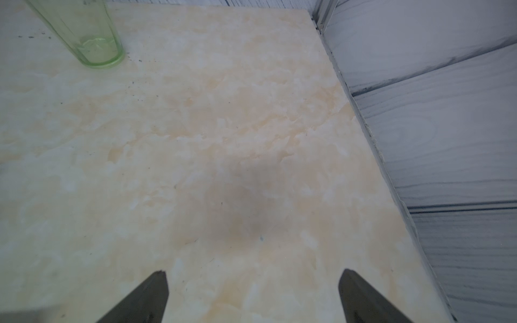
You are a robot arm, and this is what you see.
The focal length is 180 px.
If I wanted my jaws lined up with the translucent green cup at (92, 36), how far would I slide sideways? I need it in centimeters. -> 20.1 centimeters left
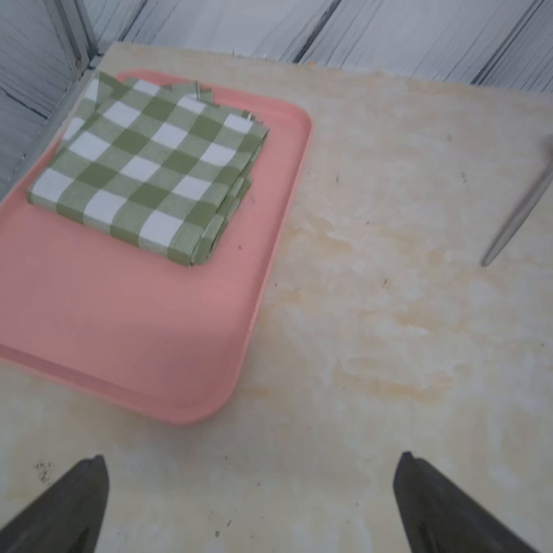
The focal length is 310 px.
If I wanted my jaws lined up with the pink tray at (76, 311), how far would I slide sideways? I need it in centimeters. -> 11.0 centimeters left
